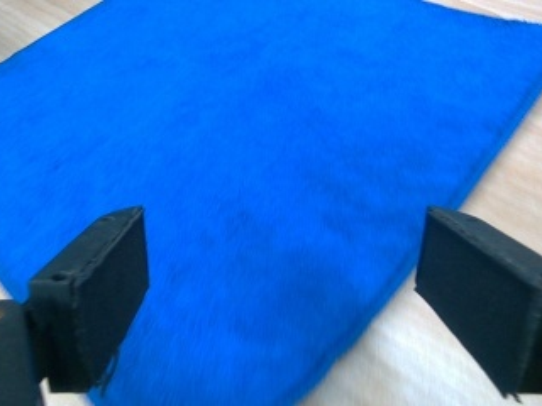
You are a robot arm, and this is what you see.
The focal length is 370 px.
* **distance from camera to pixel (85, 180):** 19 cm
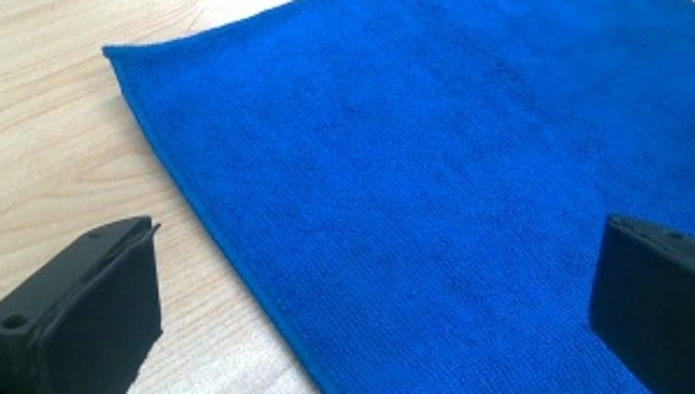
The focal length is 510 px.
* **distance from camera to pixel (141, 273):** 8 cm
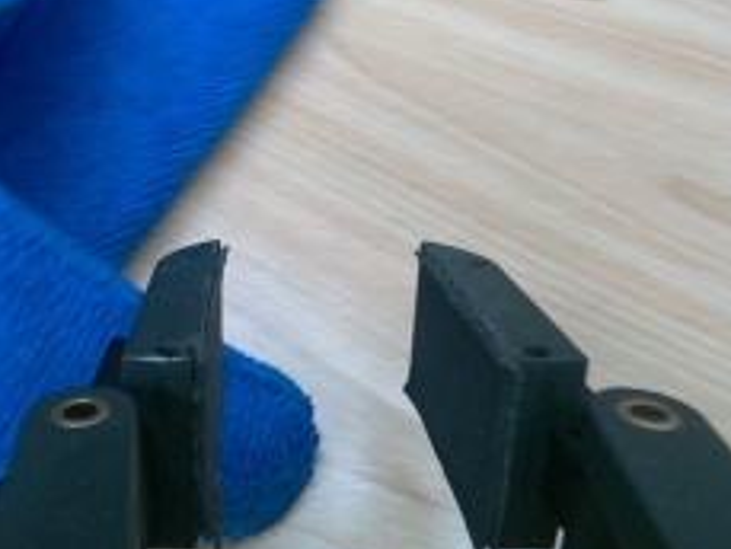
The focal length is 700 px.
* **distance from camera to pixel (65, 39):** 18 cm
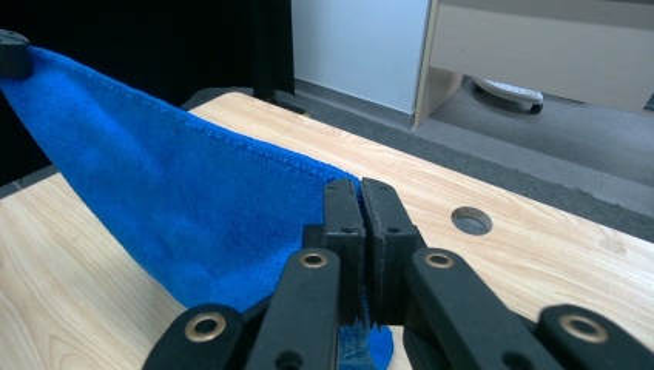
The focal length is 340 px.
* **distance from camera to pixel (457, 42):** 138 cm
